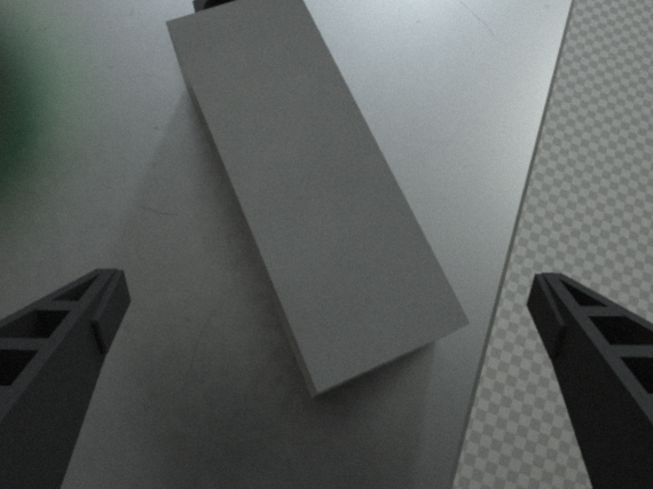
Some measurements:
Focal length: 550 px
left or right for the surface at (107, 37)
Answer:
left
How long is a straight line from the fingertips to the block (centimetres)?
Answer:
4.8
Tell me the sideways offset of the surface at (371, 146) relative to the end effector. Use centimetres.
Answer:
right by 1.2
Is the separation between the surface at (440, 196) and the tool tip below 15 centimetres? Reply YES or NO.
Answer:
YES
How far should I advance the hand so its fingertips are level with the surface at (371, 146) (centimetres)?
Answer:
5.9
What forward advance puts the fingertips level with the surface at (107, 37) (centimetres)?
Answer:
12.4
